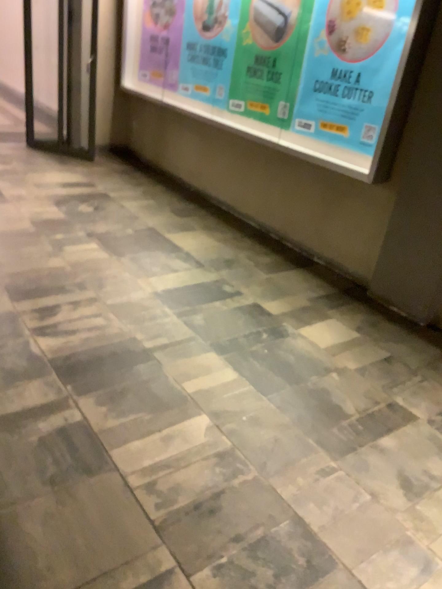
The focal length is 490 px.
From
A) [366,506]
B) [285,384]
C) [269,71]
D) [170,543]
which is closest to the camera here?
[170,543]

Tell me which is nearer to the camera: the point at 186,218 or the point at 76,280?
the point at 76,280

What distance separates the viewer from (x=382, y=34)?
3084 millimetres

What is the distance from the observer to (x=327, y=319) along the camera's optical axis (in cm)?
301

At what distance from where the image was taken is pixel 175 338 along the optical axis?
8.46ft

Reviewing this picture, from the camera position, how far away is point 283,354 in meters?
2.60

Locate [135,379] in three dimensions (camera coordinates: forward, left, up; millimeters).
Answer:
(2242, 383, -416)

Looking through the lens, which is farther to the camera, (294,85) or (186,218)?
(186,218)

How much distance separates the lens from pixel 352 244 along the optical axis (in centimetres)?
358

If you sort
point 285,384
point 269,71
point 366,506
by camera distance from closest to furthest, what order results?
point 366,506 < point 285,384 < point 269,71

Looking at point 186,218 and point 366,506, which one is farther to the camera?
point 186,218

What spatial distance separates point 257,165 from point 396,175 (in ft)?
4.77

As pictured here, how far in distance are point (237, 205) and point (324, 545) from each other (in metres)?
3.36

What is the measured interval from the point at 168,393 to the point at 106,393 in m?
0.27

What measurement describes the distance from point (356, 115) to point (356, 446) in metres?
2.23

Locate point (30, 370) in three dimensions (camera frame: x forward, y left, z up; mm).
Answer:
(2209, 851, -368)

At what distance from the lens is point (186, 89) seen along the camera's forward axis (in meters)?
4.90

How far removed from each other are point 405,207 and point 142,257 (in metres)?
1.73

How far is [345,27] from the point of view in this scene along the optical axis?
130 inches

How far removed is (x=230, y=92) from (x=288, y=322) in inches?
96.9

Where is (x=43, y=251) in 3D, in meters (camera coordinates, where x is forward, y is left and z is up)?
(3.23, 1.15, 0.24)

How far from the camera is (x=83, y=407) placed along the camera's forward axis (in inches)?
79.6

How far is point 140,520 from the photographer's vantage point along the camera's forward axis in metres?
1.61
